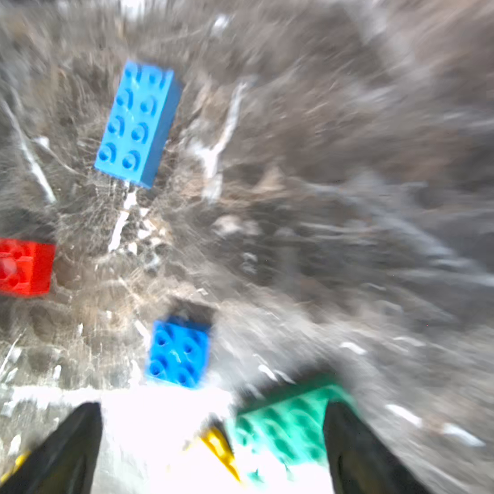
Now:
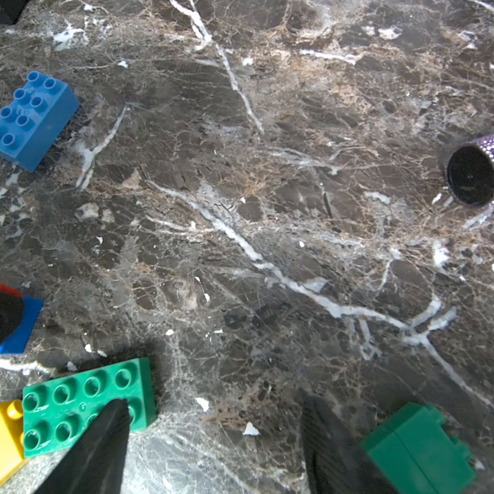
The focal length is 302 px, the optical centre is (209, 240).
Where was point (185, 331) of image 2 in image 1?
[365, 342]
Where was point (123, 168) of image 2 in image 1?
[253, 167]
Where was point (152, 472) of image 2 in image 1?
hidden
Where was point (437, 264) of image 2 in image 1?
out of view
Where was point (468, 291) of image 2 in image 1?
out of view
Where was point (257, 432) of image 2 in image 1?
[463, 432]
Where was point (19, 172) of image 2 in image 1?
[133, 190]
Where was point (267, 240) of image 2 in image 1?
[447, 229]
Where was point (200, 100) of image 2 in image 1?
[329, 59]
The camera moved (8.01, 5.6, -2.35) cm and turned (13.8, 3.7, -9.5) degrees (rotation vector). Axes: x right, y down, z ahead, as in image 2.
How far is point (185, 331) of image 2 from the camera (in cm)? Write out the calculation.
Same point in image 1: (365, 342)
Lens distortion: small, but non-square pixels can throw off triangulation
Estimated depth ≈ 18.0 cm
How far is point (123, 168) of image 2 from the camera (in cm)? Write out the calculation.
Same point in image 1: (253, 167)
Lens distortion: small, but non-square pixels can throw off triangulation
Estimated depth ≈ 21.8 cm
